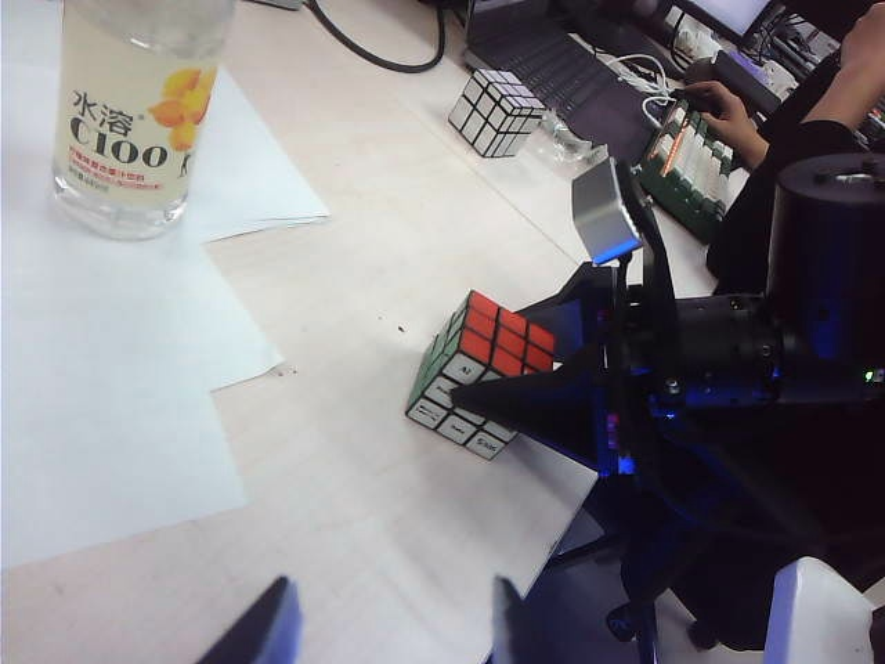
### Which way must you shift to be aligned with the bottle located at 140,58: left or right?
Left for the bottle located at 140,58.

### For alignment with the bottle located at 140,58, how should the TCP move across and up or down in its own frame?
Move the gripper 4.8 inches left and 2.1 inches up.

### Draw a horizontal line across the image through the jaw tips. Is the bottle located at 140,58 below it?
No.

